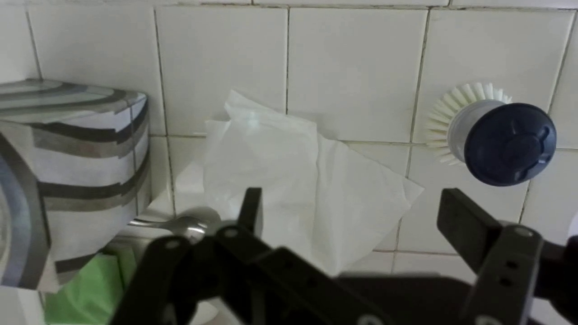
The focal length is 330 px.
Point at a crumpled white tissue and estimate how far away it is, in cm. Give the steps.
Position in the image: (280, 163)
Endpoints: (206, 137), (386, 235)
Apparent size = √((386 − 206)² + (235 − 137)²) = 205 px
Physical size ≈ 19.8 cm
Depth = focal length × physical size / apparent size = 330 × 19.8 / 205 = 31.9 cm
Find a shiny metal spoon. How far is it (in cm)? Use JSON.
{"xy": [192, 225], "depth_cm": 32.5}
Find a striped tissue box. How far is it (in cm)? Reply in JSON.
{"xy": [86, 180], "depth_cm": 22.5}
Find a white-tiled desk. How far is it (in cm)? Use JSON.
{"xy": [356, 67], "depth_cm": 27.8}
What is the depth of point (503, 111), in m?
0.213
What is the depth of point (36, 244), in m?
0.203
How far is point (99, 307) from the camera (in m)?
0.348
